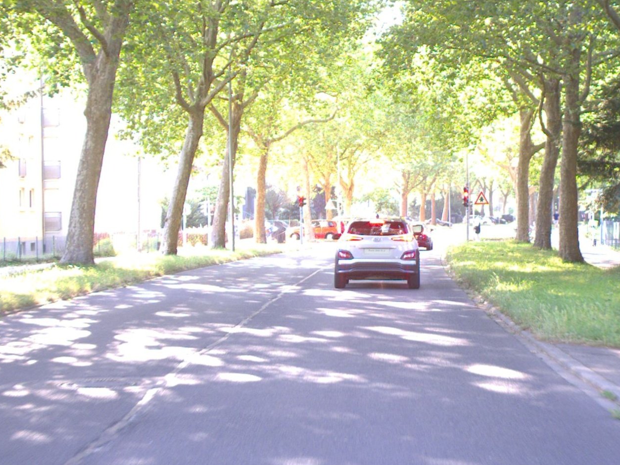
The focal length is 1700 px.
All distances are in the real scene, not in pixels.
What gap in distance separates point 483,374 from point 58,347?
5.94 m

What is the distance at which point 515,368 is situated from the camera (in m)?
18.2

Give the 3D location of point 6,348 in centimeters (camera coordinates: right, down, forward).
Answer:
(-374, 141, 2105)

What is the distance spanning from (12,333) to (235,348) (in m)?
4.17

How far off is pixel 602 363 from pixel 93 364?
5.64m

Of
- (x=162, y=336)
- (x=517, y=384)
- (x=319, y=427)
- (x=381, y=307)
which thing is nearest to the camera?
(x=319, y=427)

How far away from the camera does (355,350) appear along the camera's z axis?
20.5 metres

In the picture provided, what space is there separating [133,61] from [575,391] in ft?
104

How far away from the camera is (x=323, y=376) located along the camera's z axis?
55.8 ft

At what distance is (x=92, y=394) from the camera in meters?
15.4

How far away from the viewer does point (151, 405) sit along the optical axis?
47.4ft

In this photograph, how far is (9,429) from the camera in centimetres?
1278

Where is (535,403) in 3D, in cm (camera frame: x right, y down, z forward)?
(195, 147, 1461)

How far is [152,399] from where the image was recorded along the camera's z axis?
1500 cm

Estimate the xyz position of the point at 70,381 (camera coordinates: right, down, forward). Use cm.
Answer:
(-237, 146, 1682)

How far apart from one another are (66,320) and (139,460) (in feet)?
52.9

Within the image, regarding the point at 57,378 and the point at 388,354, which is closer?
the point at 57,378

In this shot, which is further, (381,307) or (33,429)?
(381,307)

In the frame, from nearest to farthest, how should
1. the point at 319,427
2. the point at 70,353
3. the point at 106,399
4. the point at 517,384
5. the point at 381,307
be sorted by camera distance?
the point at 319,427, the point at 106,399, the point at 517,384, the point at 70,353, the point at 381,307

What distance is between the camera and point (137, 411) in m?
14.0

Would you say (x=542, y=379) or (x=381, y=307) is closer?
(x=542, y=379)

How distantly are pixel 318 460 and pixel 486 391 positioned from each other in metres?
5.00

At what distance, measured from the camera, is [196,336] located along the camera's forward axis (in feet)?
76.4
